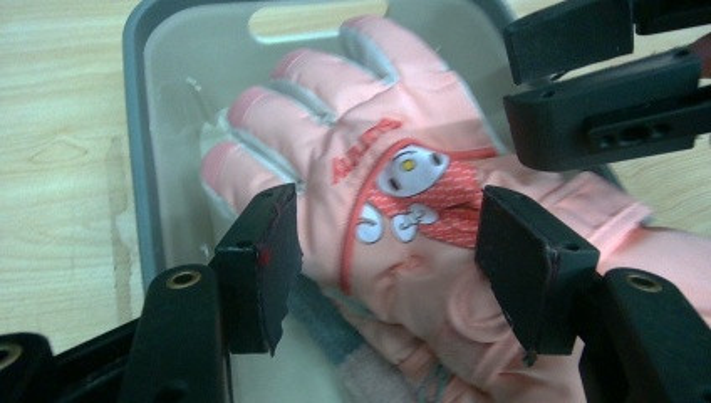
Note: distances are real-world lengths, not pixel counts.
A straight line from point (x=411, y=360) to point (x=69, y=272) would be 19.3 centimetres long.
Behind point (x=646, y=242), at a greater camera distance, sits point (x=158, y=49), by 8.2 centimetres.
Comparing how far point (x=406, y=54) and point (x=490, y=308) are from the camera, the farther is point (x=406, y=54).
